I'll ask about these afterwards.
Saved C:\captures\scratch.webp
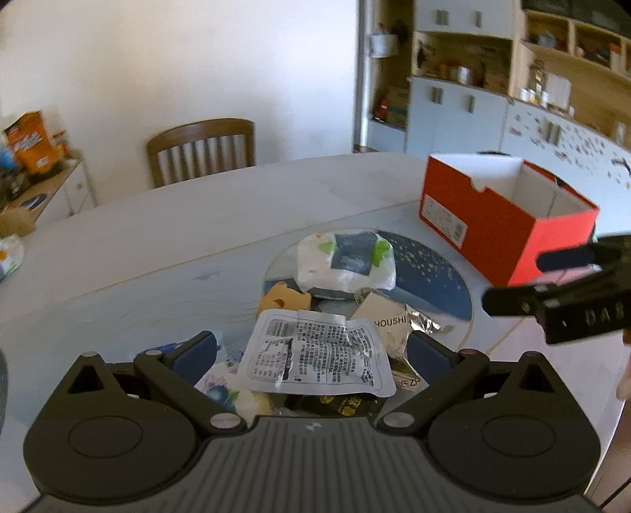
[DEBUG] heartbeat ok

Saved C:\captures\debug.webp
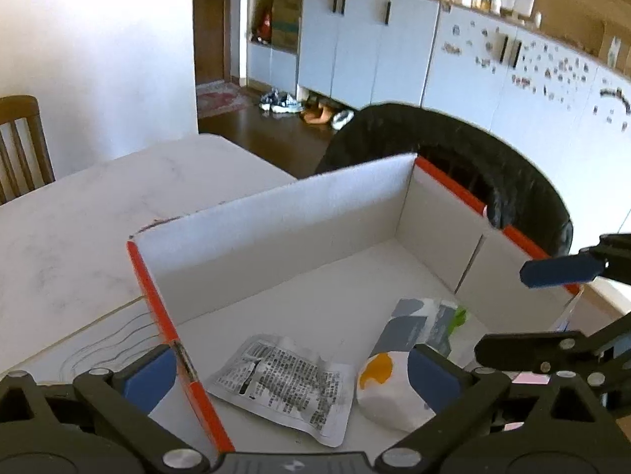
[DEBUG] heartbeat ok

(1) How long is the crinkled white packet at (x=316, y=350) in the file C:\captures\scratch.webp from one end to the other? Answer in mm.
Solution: 109 millimeters.
